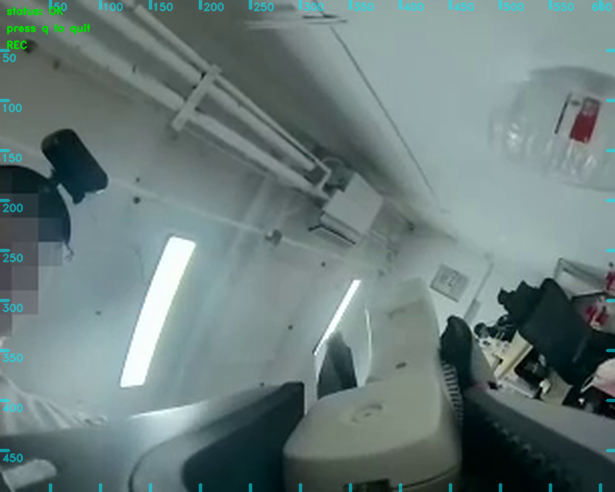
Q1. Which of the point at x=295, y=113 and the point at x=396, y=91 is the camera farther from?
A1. The point at x=295, y=113.

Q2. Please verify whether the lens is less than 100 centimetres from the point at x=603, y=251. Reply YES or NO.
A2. NO.

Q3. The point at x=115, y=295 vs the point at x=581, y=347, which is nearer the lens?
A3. The point at x=581, y=347.

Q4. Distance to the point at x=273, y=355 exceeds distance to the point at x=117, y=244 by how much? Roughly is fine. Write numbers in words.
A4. Two hundred ten centimetres.

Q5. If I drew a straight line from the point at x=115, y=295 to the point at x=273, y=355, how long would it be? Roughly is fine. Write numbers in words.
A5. Two hundred fifty-seven centimetres.

